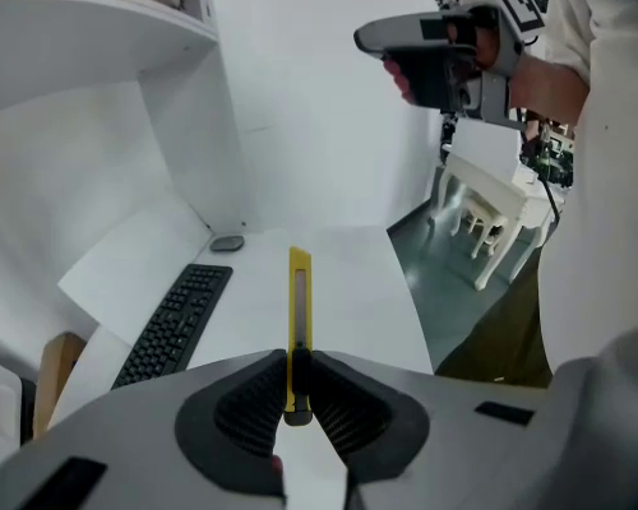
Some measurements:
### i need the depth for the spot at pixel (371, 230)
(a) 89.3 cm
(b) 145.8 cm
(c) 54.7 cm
(c)

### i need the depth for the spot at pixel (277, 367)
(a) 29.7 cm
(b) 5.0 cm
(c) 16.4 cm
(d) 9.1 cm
(d)

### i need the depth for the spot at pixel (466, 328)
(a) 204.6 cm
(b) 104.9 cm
(b)

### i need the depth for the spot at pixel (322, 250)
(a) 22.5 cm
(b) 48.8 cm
(b)

